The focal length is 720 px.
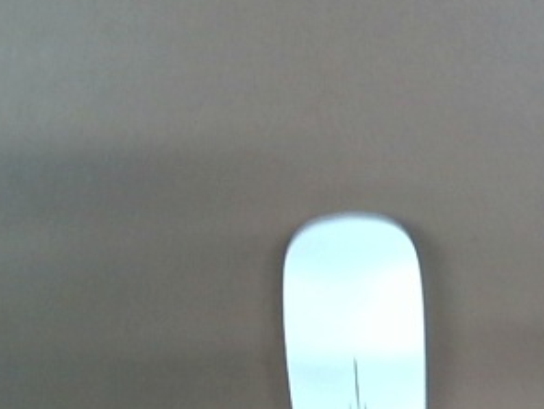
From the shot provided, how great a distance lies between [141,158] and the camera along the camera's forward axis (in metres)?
0.314

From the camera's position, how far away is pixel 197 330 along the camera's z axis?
326 mm

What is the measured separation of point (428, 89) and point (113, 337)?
0.575 feet

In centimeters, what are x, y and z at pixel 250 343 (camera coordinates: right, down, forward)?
(-0.9, 6.2, 32.4)

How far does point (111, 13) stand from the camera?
0.304 meters

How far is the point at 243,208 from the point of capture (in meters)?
0.312

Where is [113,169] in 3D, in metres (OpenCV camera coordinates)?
(-0.064, -0.014, 0.316)

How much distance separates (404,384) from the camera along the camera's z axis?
0.312 meters

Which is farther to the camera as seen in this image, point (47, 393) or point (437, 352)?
point (47, 393)

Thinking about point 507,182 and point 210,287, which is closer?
point 507,182

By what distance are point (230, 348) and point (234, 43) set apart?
0.131 metres

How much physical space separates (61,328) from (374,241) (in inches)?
5.68

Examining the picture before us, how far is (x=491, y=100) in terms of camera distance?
288 millimetres

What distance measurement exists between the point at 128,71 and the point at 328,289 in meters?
0.121

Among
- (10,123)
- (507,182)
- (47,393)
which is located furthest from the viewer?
(47,393)

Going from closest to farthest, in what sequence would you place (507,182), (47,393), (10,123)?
1. (507,182)
2. (10,123)
3. (47,393)

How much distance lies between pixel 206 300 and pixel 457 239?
0.372 ft

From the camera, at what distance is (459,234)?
30.1cm

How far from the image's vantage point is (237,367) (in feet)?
1.073

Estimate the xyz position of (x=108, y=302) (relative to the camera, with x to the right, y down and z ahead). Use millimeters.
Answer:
(-70, 44, 329)

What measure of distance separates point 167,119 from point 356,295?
0.351 ft

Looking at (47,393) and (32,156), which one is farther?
(47,393)

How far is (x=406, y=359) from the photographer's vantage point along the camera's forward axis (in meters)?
0.309
